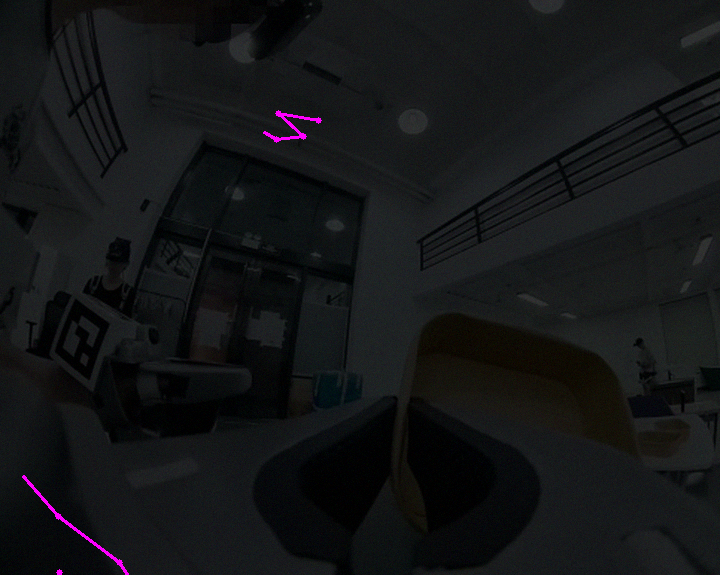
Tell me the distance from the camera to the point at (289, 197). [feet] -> 13.9 feet
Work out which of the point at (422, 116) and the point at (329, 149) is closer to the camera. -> the point at (422, 116)
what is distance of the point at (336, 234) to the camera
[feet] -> 14.6 feet
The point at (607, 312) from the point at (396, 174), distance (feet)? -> 21.3 feet
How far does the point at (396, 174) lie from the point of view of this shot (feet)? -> 14.5 feet
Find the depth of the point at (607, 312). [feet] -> 12.4 feet
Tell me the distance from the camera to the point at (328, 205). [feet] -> 14.9 feet
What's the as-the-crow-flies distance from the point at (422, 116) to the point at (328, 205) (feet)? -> 7.9 feet
